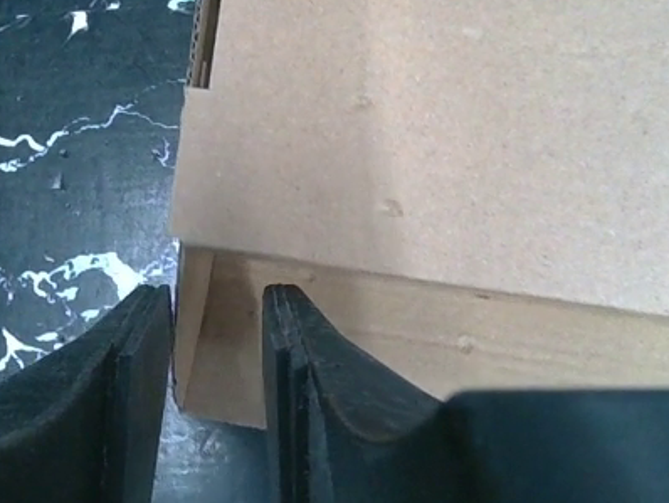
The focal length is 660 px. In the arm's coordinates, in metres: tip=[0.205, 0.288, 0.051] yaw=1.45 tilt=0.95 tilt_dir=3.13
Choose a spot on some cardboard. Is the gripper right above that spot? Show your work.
Cardboard: at (500, 132)
Where the gripper would land: (224, 294)
Error right in the image ≈ 0.059 m
Error up in the image ≈ 0.032 m
Image right, in the arm's axes = (cos(yaw), sin(yaw)) = (cos(1.45), sin(1.45)) = (0.121, 0.993)
Image up, in the arm's axes = (-sin(yaw), cos(yaw)) = (-0.993, 0.121)
Move = error right × image right + error up × image up = 0.059 × (0.121, 0.993) + 0.032 × (-0.993, 0.121) = (-0.025, 0.062) m
New position = tip + move = (0.205, 0.288) + (-0.025, 0.062) = (0.180, 0.350) m
Length of the move = √((-0.025)² + 0.062²) = 0.067 m
Lined up (within 0.02 m)? 0.067 ≥ 0.02, so no
